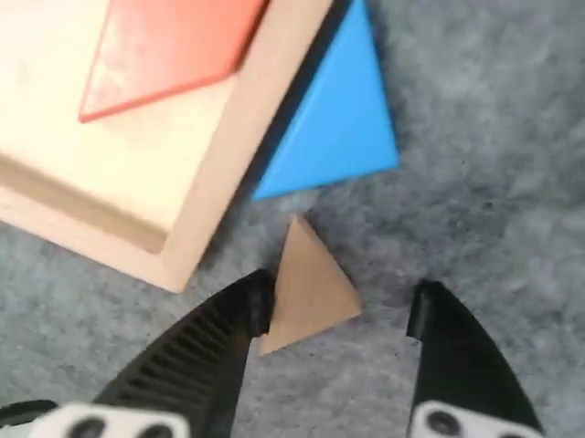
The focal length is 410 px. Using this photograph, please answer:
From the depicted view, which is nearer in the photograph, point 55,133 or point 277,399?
point 55,133

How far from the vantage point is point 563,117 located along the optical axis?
0.098 metres

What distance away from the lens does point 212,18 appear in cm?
8.6

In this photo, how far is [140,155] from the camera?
4.33 inches

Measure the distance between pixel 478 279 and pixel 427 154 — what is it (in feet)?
0.141

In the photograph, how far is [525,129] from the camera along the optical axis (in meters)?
0.100

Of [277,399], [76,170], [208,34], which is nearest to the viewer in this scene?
[208,34]

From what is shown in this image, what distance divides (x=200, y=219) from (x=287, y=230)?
0.082 feet

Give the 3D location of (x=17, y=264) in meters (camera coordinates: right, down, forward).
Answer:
(-0.086, 0.016, 0.133)

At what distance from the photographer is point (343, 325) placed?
0.441 feet

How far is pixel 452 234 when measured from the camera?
11.5cm

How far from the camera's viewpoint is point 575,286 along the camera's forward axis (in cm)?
12.0

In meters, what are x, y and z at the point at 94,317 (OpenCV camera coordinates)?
(-0.065, 0.035, 0.141)

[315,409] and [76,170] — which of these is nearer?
[76,170]

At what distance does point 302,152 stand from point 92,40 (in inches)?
2.16

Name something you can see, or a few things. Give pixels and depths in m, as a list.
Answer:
- tray (248, 147): 0.100 m
- tan triangle (306, 297): 0.123 m

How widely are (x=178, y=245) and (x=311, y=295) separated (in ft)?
0.134

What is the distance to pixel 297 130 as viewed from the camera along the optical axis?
0.097 m
